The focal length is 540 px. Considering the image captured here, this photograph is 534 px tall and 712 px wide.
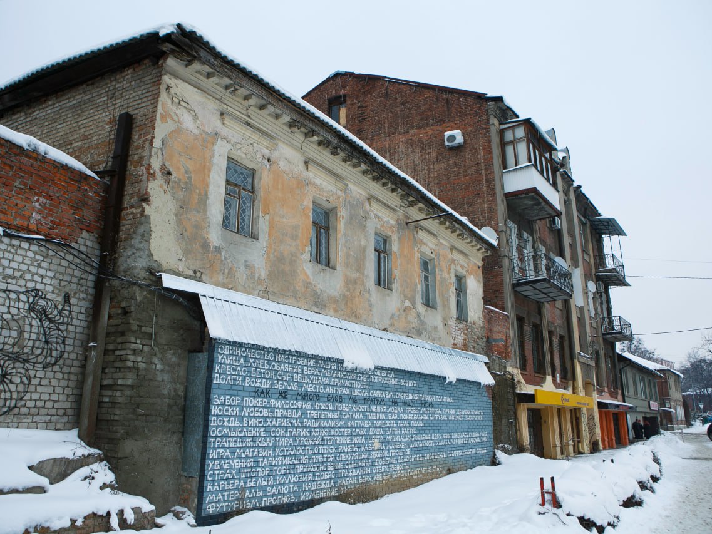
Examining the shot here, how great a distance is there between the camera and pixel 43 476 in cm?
563

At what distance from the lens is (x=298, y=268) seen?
9.66 meters

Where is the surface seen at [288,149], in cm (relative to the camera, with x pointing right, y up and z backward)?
(-123, 215, -990)

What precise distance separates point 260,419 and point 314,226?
4.10m

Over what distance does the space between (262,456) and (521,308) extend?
1445 centimetres

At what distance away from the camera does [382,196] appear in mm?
12632

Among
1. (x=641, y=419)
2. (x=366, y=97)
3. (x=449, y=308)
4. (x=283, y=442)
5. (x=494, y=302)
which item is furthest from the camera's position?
(x=641, y=419)

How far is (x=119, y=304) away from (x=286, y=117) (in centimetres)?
448

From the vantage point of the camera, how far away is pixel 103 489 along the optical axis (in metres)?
6.06

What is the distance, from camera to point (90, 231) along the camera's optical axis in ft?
23.3

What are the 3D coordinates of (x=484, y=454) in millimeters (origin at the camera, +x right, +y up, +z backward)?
(3554, -5200, -15016)

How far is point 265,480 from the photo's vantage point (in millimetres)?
7693

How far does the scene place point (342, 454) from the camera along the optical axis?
9.40 metres

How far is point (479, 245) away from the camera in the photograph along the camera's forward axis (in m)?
17.0

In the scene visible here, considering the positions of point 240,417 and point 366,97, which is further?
point 366,97

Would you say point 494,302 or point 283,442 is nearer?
point 283,442

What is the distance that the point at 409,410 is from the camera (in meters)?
11.7

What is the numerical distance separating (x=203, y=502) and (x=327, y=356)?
3.20 metres

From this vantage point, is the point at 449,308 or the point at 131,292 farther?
the point at 449,308

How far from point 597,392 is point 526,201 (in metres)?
12.8

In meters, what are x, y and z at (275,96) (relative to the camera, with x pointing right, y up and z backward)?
(-1.38, 2.91, -9.22)

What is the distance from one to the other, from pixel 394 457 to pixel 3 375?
732 cm

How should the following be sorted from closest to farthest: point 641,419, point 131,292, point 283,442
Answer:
1. point 131,292
2. point 283,442
3. point 641,419
